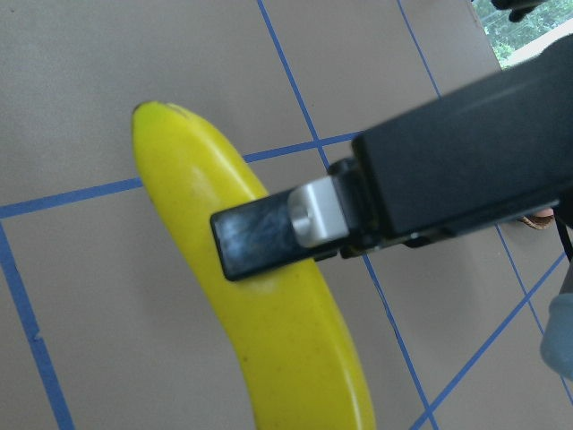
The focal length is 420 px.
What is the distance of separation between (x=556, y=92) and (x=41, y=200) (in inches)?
14.67

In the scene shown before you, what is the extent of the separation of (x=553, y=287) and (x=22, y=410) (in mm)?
1000

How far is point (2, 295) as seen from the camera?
0.32 meters

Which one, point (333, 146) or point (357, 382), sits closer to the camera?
point (357, 382)

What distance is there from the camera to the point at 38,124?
1.215 ft

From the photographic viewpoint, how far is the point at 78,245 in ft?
1.19

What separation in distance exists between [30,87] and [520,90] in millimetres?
403

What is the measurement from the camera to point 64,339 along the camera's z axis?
33.6 centimetres

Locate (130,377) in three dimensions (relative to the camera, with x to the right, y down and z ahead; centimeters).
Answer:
(-13.4, 13.8, 35.7)

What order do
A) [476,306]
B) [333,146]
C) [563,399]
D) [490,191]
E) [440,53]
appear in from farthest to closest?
[440,53]
[563,399]
[476,306]
[333,146]
[490,191]

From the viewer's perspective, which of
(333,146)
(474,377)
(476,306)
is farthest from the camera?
(476,306)

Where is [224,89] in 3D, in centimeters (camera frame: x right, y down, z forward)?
(-7.7, -15.7, 51.2)

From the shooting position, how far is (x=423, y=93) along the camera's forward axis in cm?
81.4

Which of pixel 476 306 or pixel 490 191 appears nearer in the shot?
pixel 490 191

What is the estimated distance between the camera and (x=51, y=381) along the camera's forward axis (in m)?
0.32

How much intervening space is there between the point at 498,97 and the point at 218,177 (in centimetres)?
9.8

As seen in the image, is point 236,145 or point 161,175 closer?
point 161,175

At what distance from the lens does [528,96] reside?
116 mm

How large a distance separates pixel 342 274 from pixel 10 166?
381 millimetres

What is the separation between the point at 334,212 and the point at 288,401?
0.07 meters

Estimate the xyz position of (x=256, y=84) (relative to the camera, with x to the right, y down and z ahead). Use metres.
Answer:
(-0.040, -0.174, 0.547)

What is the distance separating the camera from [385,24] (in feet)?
2.62

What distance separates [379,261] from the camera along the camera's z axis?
0.59m
